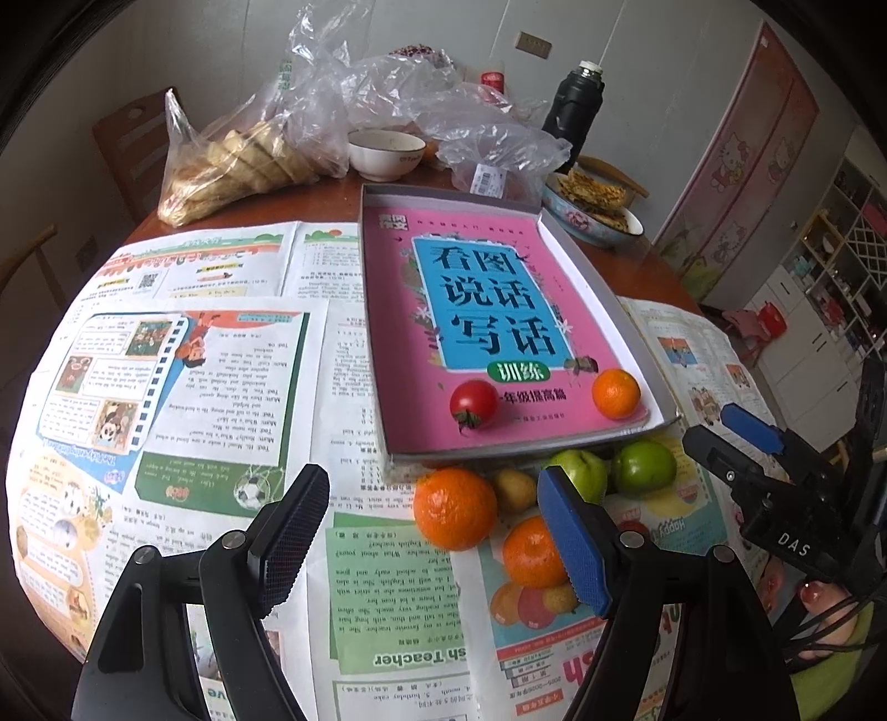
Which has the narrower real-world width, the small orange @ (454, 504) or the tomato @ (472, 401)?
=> The tomato.
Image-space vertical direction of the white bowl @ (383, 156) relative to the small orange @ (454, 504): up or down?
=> Up.
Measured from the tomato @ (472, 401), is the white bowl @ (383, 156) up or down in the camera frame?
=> Up.
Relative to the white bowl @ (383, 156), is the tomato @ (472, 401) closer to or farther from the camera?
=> Closer.
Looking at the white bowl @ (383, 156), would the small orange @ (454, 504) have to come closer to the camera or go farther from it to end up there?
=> Farther.
